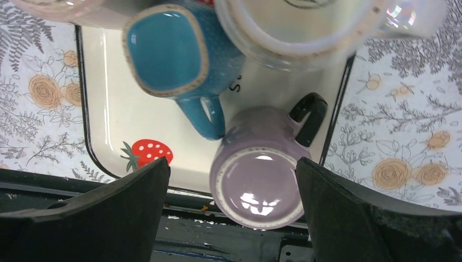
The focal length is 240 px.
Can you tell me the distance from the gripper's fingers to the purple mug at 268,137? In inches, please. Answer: 1.5 inches
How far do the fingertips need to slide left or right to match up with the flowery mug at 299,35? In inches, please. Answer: Right 1.3 inches
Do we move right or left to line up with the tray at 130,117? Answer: Left
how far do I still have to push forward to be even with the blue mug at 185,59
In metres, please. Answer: 0.040 metres
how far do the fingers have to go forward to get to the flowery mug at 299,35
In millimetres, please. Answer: 27 millimetres
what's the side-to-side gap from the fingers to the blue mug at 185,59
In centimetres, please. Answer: Left 2.7 centimetres
